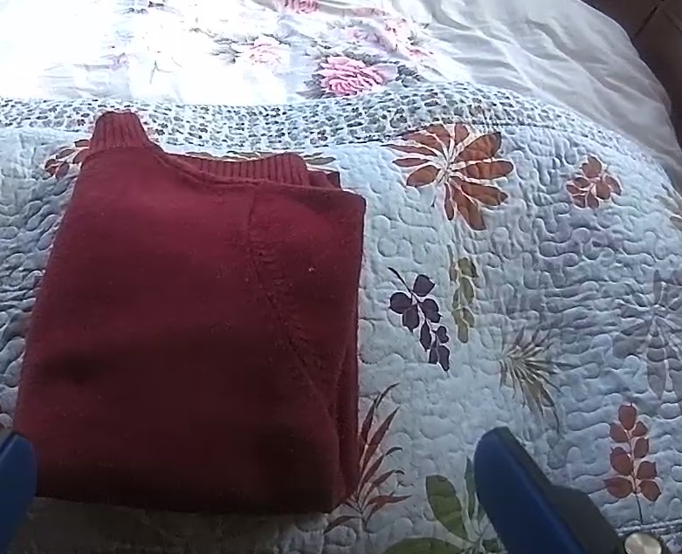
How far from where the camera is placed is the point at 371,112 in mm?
667

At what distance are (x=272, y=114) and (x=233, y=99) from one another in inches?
8.30

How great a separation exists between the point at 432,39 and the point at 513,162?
578 millimetres

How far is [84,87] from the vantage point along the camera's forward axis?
2.913 ft

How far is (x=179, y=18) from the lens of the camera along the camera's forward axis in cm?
104.4

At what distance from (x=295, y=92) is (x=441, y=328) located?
1.972 feet

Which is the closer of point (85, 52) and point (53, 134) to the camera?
point (53, 134)

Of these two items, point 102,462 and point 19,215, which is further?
point 19,215

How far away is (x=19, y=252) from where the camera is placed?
43.6 centimetres

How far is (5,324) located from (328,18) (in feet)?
3.129

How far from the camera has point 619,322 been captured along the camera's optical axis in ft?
1.748

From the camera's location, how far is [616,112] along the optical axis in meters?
0.953

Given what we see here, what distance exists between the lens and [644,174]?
0.660m

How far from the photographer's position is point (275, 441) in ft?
1.057

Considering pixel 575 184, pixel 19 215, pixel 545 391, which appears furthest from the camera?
pixel 575 184

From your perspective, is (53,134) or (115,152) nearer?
(115,152)

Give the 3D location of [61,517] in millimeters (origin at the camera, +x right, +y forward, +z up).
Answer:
(-200, 326, -179)

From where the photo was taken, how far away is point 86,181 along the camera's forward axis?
0.388m

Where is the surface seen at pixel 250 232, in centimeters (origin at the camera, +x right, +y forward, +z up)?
(-6.5, 38.3, 3.2)

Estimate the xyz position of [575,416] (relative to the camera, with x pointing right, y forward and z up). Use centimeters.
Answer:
(24.6, 50.4, -14.0)

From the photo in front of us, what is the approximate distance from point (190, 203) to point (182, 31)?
801mm

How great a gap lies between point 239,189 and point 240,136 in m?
0.284

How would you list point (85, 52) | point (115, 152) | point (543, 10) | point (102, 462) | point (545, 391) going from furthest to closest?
point (543, 10)
point (85, 52)
point (545, 391)
point (115, 152)
point (102, 462)
